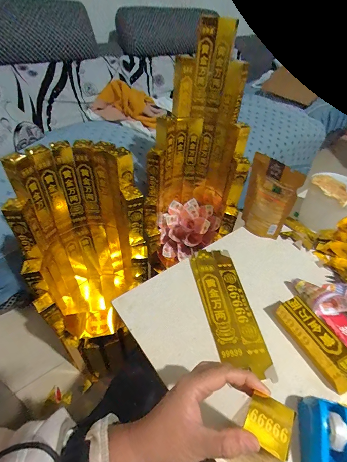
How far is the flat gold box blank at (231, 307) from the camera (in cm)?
50.2
